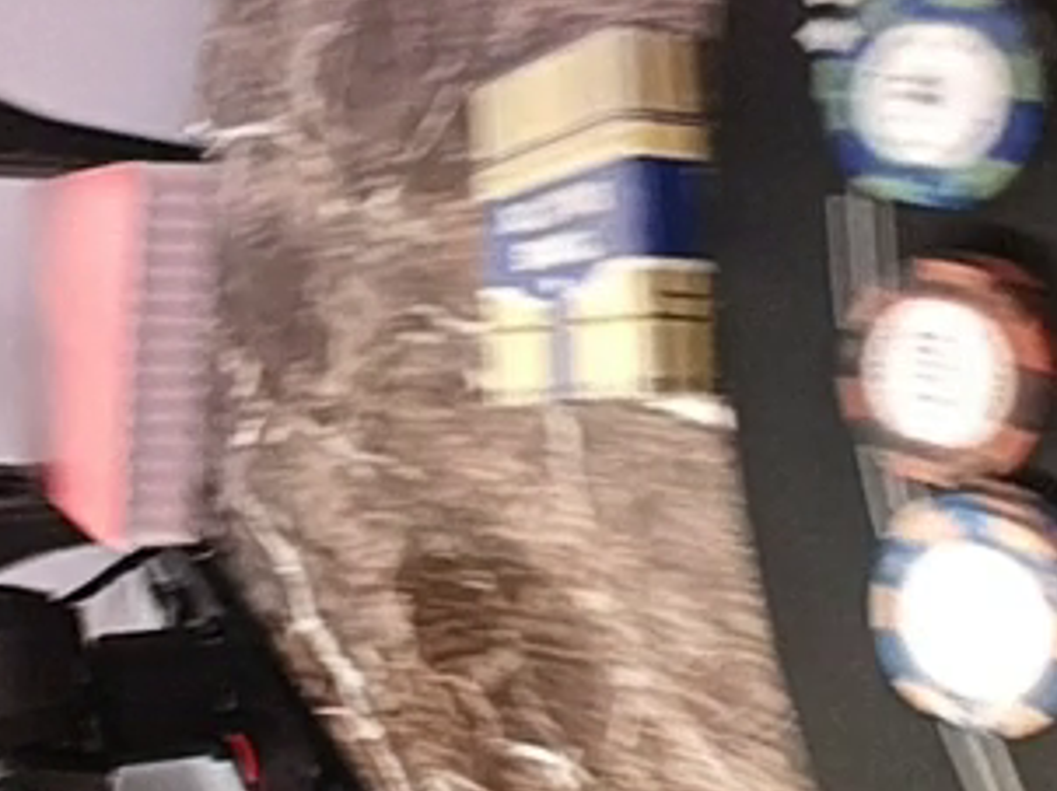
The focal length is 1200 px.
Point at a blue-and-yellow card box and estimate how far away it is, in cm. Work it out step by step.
Pixel: (589, 141)
Opposite edges: (585, 37), (598, 397)
Apparent span = sqrt((598 - 585)**2 + (397 - 37)**2) = 360 px
True span ~ 8.8 cm
Depth = focal length * true span / apparent span = 1200 * 8.8 / 360 = 29.3 cm
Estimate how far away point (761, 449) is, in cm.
26.1
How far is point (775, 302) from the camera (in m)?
0.256
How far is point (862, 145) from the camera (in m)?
0.212
